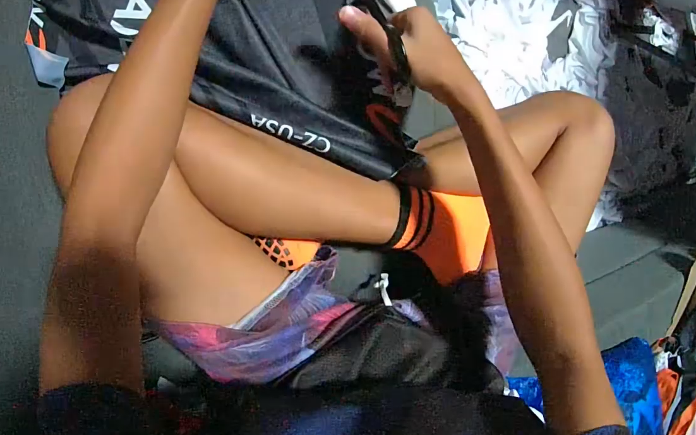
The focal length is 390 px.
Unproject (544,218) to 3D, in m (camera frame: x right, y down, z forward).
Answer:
(0.158, 0.002, 0.283)

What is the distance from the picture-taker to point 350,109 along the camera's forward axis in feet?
1.27

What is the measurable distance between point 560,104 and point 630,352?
1.551 ft

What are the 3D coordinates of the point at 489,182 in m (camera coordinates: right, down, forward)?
(0.117, -0.029, 0.306)

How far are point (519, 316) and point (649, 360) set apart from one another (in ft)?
1.64

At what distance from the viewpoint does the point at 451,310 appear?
1.427 feet

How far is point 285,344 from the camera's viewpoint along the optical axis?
0.37 metres

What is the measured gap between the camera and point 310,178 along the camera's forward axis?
14.49 inches

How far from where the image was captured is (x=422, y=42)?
0.30m

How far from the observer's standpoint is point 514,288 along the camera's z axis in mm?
302

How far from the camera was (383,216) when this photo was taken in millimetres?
391

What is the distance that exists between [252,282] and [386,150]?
0.626 ft

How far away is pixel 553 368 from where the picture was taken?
0.899ft

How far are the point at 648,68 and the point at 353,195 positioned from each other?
44.00 inches

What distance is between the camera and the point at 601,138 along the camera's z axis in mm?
406

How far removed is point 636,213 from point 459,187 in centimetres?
91.2

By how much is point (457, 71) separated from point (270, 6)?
193 millimetres

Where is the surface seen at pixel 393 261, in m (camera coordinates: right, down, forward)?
(0.052, 0.051, 0.446)
